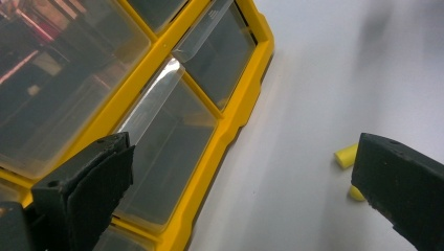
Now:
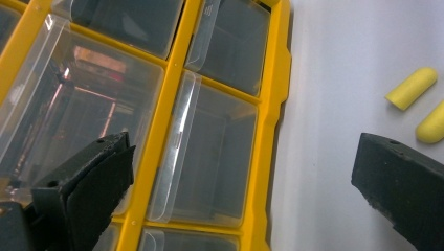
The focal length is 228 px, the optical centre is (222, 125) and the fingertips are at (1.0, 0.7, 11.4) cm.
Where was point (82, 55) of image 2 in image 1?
out of view
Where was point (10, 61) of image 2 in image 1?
out of view
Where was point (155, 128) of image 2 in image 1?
[115, 101]
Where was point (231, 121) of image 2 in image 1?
[183, 126]
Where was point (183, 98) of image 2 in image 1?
[160, 81]
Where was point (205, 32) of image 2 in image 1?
[203, 32]
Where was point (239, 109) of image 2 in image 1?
[197, 116]
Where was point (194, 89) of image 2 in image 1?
[174, 77]
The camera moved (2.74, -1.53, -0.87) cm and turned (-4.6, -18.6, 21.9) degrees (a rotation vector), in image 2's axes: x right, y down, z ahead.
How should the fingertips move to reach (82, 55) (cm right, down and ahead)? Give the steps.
Same point in image 1: out of view, so can't triangulate
Depth by eye ≈ 15.9 cm
Right of the camera = (x - centre x) · depth / focal length = (82 - 222) · 15.9 / 228 = -9.8 cm
Down from the camera = (y - centre y) · depth / focal length = (55 - 125) · 15.9 / 228 = -4.9 cm
From the fingertips = (right, down, depth) - fingertips = (-9.8, -4.9, 15.9) - (1.0, 0.7, 11.4) = (-10.8, -5.6, 4.5) cm
Between the fingers? no
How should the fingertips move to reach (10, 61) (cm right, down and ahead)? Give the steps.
Same point in image 1: out of view, so can't triangulate
Depth by eye ≈ 13.8 cm
Right of the camera = (x - centre x) · depth / focal length = (10 - 222) · 13.8 / 228 = -12.8 cm
Down from the camera = (y - centre y) · depth / focal length = (61 - 125) · 13.8 / 228 = -3.9 cm
From the fingertips = (right, down, depth) - fingertips = (-12.8, -3.9, 13.8) - (1.0, 0.7, 11.4) = (-13.8, -4.6, 2.4) cm
Between the fingers? no
